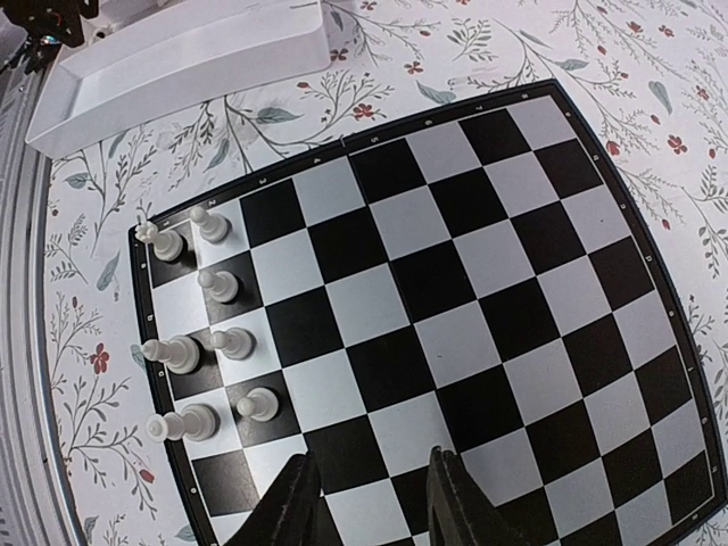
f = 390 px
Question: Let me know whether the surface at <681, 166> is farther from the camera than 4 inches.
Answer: yep

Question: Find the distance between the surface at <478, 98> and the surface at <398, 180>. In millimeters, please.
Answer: about 73 millimeters

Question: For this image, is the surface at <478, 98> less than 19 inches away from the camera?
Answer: yep

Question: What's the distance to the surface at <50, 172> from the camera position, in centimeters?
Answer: about 25.6 centimeters

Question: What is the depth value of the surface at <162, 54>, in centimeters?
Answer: about 27.1 centimeters

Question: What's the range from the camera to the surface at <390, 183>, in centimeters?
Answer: about 19.4 centimeters

